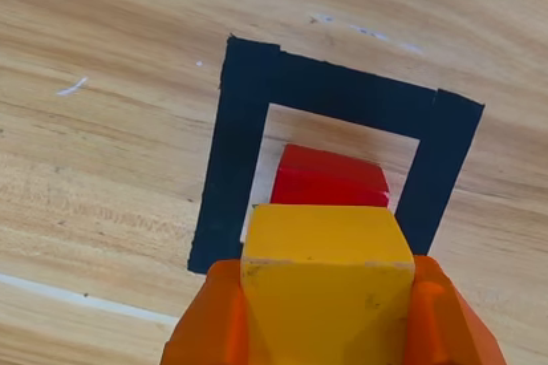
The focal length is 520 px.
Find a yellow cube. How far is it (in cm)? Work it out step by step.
Position in the image: (325, 268)
Edge pixels: (247, 299), (409, 303)
Size in pixels = √((409 - 247)² + (303 - 299)²) = 162 px
Physical size ≈ 4.0 cm
Distance from the camera = focal length × physical size / size in pixels = 520 × 4.0 / 162 = 12.8 cm
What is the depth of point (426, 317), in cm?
11.5
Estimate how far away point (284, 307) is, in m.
0.129
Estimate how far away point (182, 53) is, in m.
0.202
